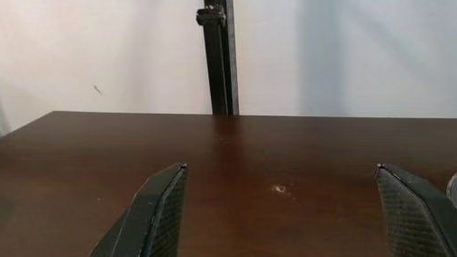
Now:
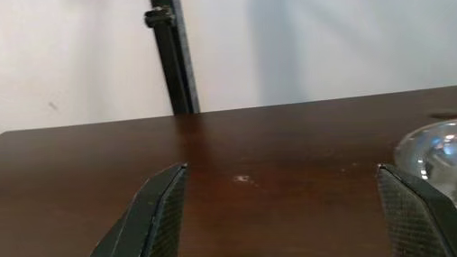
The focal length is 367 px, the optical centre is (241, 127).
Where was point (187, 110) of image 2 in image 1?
[226, 111]
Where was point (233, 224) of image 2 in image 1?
[267, 235]
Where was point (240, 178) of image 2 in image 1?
[276, 188]
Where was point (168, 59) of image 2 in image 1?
[214, 58]
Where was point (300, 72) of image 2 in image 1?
[344, 85]
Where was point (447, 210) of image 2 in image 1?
on the gripper
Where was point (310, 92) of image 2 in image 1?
[352, 106]
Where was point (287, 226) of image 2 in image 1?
[323, 246]
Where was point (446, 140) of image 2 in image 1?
out of view
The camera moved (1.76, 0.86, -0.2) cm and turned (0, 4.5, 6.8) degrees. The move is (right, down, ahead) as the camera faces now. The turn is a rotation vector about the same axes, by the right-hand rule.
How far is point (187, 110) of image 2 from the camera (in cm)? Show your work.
Match in image 1: (226, 111)
Lens distortion: small
Corrected for the turn = (226, 111) rotated by (0, -4.5, -6.8) degrees = (195, 115)
Disparity in x = 195 - 187 = 8 px, too small to triangulate
Depth: about 77.2 cm
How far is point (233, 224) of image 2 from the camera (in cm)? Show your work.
Match in image 1: (267, 235)
Lens distortion: small
Corrected for the turn = (267, 235) rotated by (0, -4.5, -6.8) degrees = (251, 232)
Disparity in x = 251 - 233 = 18 px
Pixels from centre = 251 - 241 = 10 px
Depth = (focal length * move right - pixels from centre * move ahead) / disparity = (367 * 1.76 - 10 * (-0.2)) / 18 = (645.92 - (-2)) / 18 = 647.92 / 18 = 36.0 cm
